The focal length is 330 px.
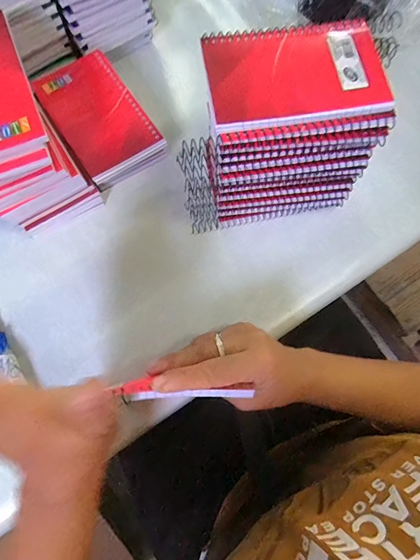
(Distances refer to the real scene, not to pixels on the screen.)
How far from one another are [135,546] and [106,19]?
0.64m

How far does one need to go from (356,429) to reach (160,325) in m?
0.23

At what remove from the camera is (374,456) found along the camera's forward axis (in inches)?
10.49

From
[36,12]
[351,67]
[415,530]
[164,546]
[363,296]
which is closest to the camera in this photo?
[415,530]

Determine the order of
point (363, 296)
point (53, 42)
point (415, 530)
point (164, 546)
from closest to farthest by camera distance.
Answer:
point (415, 530), point (53, 42), point (164, 546), point (363, 296)

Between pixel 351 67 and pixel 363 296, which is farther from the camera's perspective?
pixel 363 296

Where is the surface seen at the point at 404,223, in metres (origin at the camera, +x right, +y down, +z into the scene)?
(0.204, -0.059, 0.350)

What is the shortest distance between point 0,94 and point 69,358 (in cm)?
22.8

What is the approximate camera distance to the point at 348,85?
24.6 cm

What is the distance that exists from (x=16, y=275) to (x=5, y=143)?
0.445 ft

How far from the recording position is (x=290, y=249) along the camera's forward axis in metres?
0.35

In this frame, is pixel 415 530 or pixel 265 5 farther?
pixel 265 5

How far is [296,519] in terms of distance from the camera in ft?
0.82

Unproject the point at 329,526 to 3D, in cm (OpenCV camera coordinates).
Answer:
(8.0, 16.6, 22.5)

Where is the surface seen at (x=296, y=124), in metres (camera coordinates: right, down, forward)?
(0.063, -0.114, 0.245)

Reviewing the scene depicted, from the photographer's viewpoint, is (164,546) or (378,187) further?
(164,546)

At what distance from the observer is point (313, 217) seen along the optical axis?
0.35 metres

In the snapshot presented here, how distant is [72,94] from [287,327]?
1.050 ft

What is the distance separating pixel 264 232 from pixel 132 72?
0.26m

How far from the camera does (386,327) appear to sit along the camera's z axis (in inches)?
40.19

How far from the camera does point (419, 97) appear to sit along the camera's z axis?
1.663 ft

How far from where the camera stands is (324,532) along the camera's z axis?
0.22 metres

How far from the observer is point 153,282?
0.34 m
